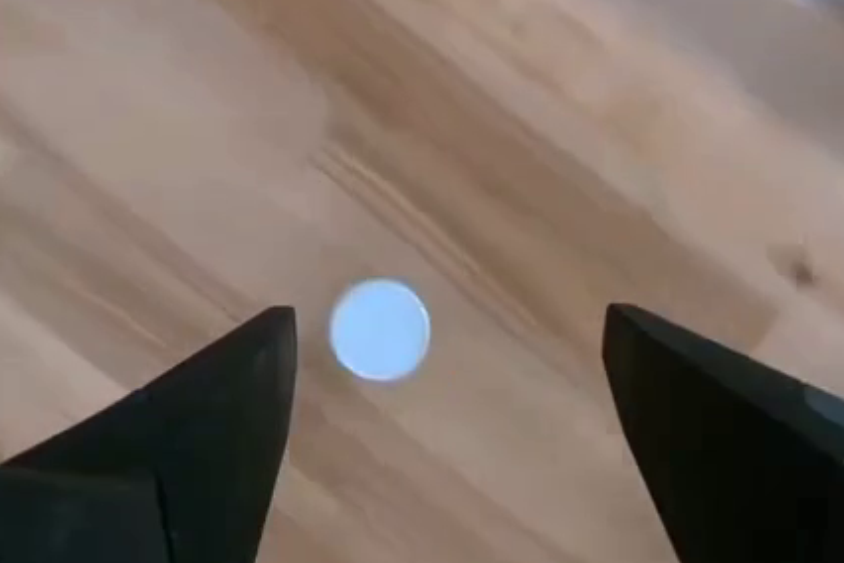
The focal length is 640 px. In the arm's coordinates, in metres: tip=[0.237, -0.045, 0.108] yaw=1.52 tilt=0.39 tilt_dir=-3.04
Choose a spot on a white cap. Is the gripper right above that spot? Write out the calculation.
White cap: pixel (381, 312)
Spot straight below the gripper: (448, 279)
Gap right in the image ~ -0.023 m
Gap up in the image ~ -0.011 m
Image right, in the arm's axes = (cos(yaw), sin(yaw)) = (cos(1.52), sin(1.52)) = (0.051, 0.999)
Image up, in the arm's axes = (-sin(yaw), cos(yaw)) = (-0.999, 0.051)
Move = gap right * image right + gap up * image up = -0.023 * (0.051, 0.999) + (-0.011) * (-0.999, 0.051) = (0.010, -0.024) m
Goal = tip + move = (0.237, -0.045) + (0.010, -0.024) = (0.247, -0.069) m
Length of the move = sqrt(0.010**2 + (-0.024)**2) = 0.026 m
Lined up (within 0.02 m)? 0.026 >= 0.02, so no
